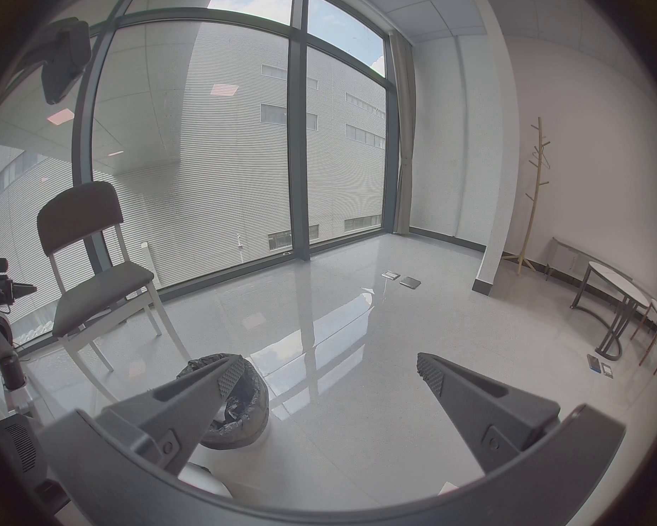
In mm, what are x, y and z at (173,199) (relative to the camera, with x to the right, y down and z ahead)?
(-1003, -416, 930)

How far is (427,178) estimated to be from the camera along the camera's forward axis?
2.139 metres

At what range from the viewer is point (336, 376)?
24.55 inches

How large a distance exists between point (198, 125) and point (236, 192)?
0.548 meters

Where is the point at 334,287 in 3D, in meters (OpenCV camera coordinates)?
(0.037, 0.163, 1.211)

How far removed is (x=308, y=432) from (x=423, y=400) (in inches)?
15.78

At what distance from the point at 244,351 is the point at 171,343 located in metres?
0.408

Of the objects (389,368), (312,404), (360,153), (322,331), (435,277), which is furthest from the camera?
(360,153)

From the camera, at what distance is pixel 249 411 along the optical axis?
0.295m

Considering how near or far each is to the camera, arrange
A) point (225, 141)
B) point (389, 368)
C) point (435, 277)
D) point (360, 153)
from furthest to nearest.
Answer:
point (360, 153), point (435, 277), point (225, 141), point (389, 368)

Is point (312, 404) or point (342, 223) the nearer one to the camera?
point (312, 404)

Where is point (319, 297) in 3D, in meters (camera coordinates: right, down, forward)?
(-0.055, 0.207, 1.112)

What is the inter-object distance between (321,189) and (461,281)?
1473mm

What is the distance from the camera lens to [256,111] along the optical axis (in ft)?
3.561

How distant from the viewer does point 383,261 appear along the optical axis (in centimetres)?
160.2

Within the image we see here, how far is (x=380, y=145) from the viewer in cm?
207.3

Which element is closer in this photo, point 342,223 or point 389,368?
point 389,368

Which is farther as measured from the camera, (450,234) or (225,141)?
(450,234)

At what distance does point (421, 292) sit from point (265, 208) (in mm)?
1326

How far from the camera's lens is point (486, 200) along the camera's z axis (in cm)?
172.2

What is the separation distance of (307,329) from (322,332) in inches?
2.96

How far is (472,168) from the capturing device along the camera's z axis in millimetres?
1718

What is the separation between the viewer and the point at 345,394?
55.0 cm
